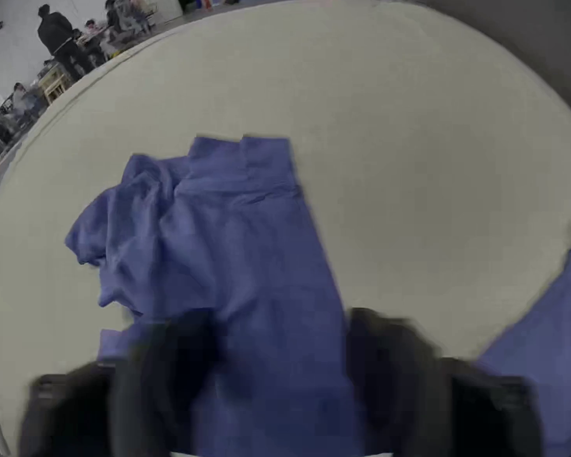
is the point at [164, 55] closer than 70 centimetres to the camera Yes.
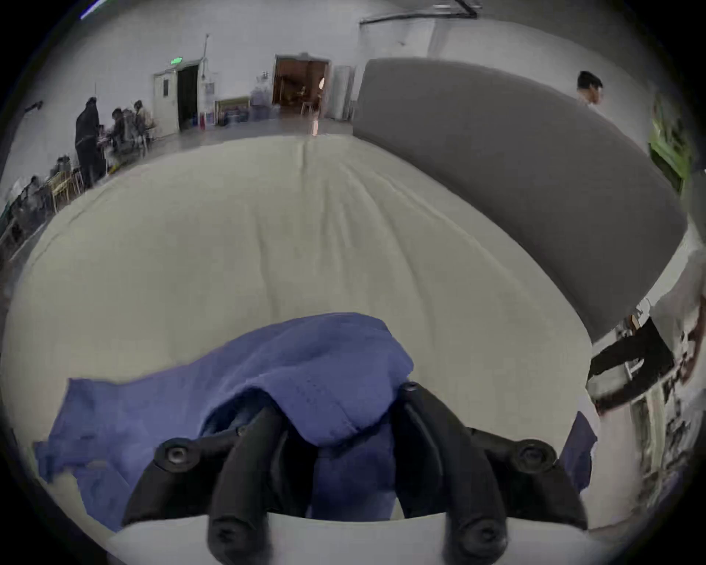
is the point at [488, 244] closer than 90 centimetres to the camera Yes.
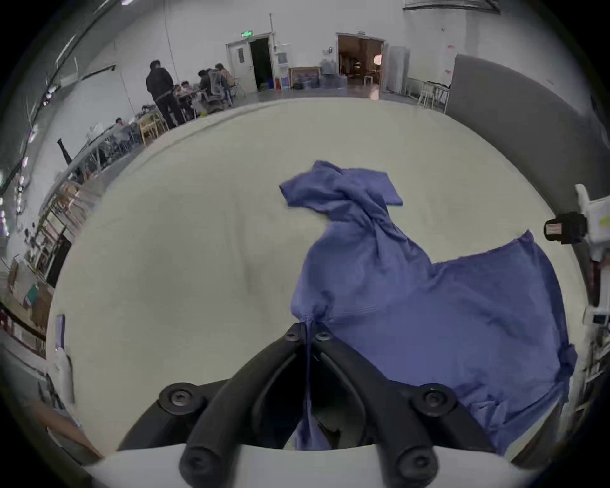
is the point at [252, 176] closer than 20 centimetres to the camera No.
